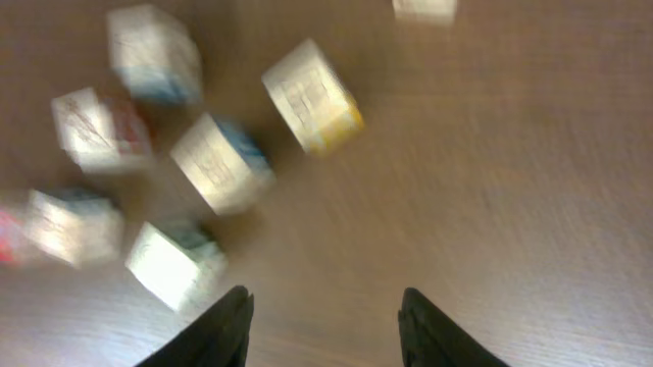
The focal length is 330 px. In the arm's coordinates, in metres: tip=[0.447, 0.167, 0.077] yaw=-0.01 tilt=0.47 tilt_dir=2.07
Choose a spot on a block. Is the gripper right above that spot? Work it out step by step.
Block: at (313, 101)
Where the gripper would land: (362, 244)
Gap right in the image ≈ -0.018 m
Gap up in the image ≈ 0.071 m
Image right, in the arm's axes = (cos(yaw), sin(yaw)) = (cos(-0.01), sin(-0.01)) = (1.000, -0.010)
Image up, in the arm's axes = (-sin(yaw), cos(yaw)) = (0.010, 1.000)
Move = gap right × image right + gap up × image up = -0.018 × (1.000, -0.010) + 0.071 × (0.010, 1.000) = (-0.017, 0.071) m
New position = tip + move = (0.447, 0.167) + (-0.017, 0.071) = (0.430, 0.238) m
Length of the move = √((-0.017)² + 0.071²) = 0.073 m
Lined up (within 0.02 m)? 0.073 ≥ 0.02, so no
